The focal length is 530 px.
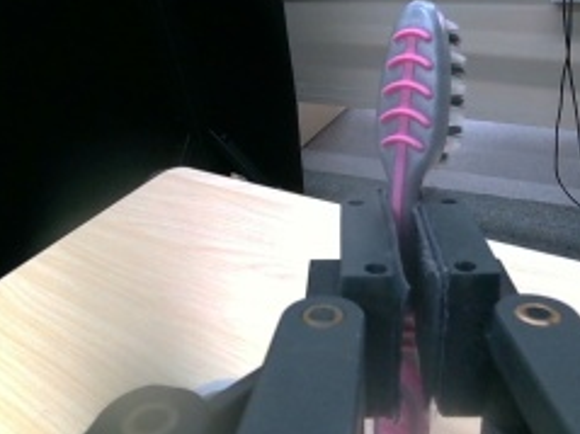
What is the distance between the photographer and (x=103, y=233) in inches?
23.25

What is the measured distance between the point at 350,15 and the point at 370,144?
61.1 cm

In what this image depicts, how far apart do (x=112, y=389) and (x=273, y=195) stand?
0.855 ft

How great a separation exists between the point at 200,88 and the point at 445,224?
1.490 metres

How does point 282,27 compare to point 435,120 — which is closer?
point 435,120

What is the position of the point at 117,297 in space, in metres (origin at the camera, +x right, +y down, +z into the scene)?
(-0.153, 0.072, 0.498)

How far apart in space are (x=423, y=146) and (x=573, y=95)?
150.9 centimetres

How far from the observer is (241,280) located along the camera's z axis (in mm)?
481

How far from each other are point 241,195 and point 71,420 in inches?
11.27

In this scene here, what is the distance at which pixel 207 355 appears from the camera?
416mm

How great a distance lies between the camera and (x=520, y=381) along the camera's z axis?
0.060 m

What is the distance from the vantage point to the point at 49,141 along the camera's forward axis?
4.103 feet

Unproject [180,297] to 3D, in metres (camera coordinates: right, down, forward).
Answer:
(-0.094, 0.070, 0.480)

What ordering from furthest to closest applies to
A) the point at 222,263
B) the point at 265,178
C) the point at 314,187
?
the point at 314,187
the point at 265,178
the point at 222,263

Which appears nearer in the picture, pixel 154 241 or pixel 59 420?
pixel 59 420

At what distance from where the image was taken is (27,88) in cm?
119.5

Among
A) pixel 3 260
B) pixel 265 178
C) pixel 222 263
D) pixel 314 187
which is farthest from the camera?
pixel 314 187

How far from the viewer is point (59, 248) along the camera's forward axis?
1.912ft

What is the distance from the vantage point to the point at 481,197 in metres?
1.687

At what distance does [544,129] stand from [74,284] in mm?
1422

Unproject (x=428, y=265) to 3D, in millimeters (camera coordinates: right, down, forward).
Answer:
(22, 8, 83)

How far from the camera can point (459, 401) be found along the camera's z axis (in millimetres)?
80

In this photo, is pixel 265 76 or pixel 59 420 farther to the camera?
pixel 265 76
